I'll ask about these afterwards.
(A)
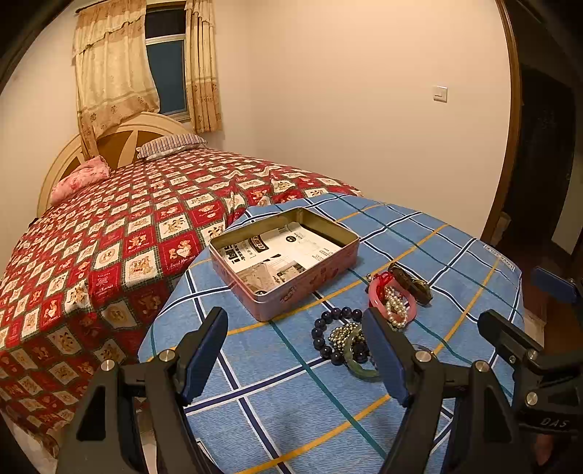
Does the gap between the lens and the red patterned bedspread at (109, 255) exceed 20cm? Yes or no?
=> yes
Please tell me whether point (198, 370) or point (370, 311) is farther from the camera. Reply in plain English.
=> It would be point (370, 311).
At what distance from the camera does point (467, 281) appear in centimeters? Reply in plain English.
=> It's roughly 30.1cm from the lens.
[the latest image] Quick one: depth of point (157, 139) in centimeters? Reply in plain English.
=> That's 154.0cm.
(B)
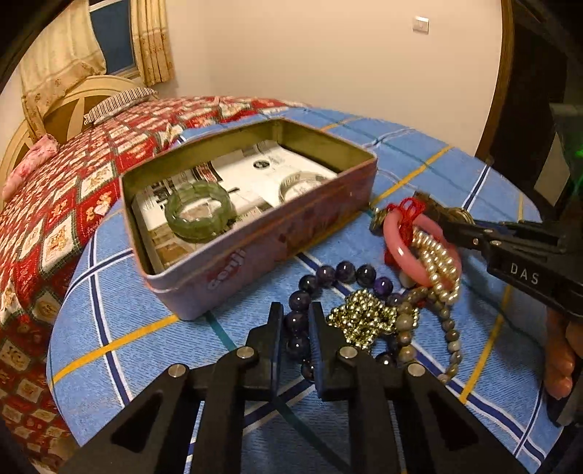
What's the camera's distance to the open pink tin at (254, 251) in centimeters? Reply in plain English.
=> Close to 13.0cm.
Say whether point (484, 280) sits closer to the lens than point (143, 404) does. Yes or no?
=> no
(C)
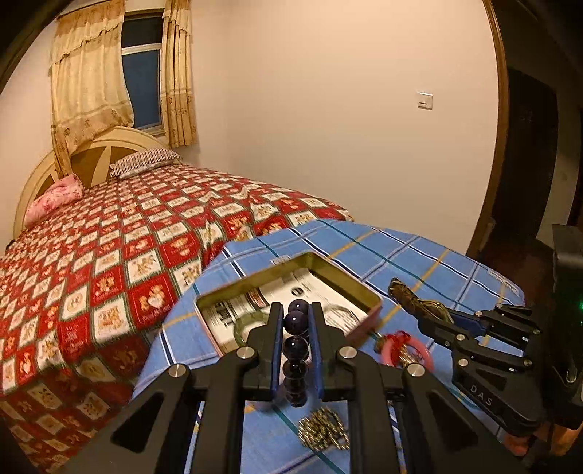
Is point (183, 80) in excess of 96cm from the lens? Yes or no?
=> yes
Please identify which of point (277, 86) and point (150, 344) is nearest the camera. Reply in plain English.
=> Point (150, 344) sits closer.
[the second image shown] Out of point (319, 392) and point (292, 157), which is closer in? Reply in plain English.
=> Going with point (319, 392).
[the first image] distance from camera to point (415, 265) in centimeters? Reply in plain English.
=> Roughly 35.0cm.
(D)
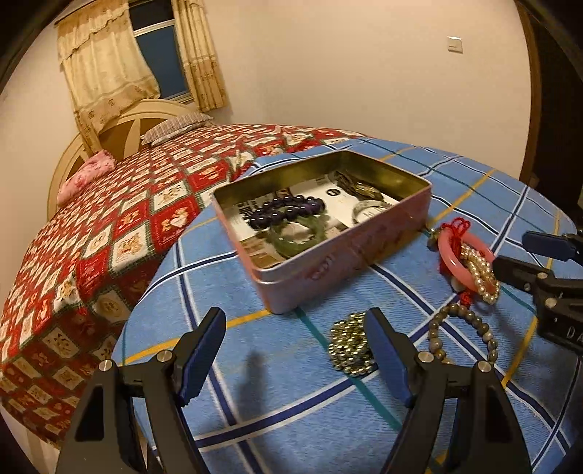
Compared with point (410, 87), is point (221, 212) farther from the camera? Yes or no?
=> no
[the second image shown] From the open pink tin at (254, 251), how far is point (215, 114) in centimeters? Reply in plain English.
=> About 40.8cm.
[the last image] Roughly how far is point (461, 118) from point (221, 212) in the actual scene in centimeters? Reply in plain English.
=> Estimated: 133.8cm.
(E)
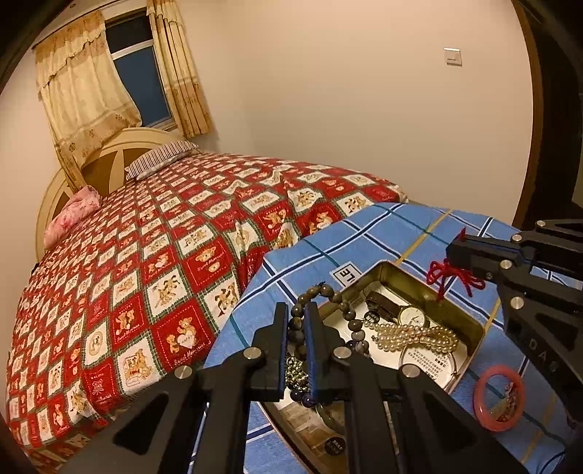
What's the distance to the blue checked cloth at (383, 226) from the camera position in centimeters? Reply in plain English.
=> 34.6cm or so.
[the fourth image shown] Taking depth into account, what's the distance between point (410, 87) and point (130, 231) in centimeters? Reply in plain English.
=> It's about 148.0cm.
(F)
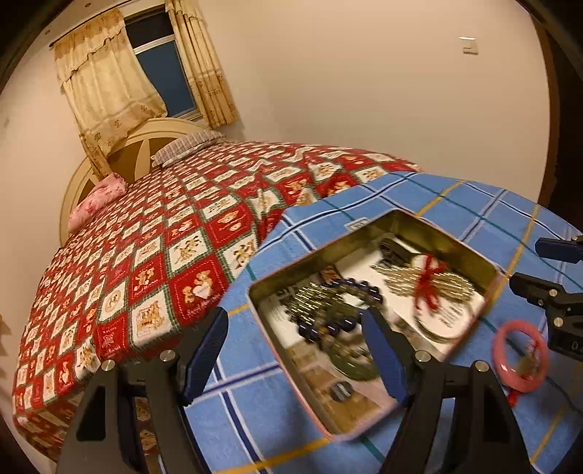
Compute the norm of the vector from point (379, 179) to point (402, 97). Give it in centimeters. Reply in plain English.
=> Just about 112.2cm.
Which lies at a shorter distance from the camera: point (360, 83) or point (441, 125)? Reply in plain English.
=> Point (441, 125), it seems.
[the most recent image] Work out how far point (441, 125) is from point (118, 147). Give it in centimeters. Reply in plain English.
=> Looks like 241.9cm.
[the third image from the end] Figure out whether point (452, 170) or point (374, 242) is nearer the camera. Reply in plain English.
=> Closer: point (374, 242)
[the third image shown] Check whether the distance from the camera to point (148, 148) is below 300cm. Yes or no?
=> yes
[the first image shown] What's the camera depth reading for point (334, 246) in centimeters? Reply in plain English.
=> The depth is 40.1cm.
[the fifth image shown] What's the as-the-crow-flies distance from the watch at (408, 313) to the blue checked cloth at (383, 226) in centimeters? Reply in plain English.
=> ~16.6cm
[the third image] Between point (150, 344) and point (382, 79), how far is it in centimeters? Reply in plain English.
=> The distance is about 159.4cm.
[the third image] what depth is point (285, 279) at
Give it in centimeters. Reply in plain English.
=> I'd estimate 35.5cm.
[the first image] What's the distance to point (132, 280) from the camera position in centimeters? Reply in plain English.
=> 35.6cm from the camera.
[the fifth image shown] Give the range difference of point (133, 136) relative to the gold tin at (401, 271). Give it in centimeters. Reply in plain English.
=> Roughly 116.0cm farther from the camera.
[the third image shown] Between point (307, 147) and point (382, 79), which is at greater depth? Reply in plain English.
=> That would be point (307, 147).
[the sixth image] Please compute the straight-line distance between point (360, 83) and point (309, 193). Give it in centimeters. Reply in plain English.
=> My estimate is 132.3cm.
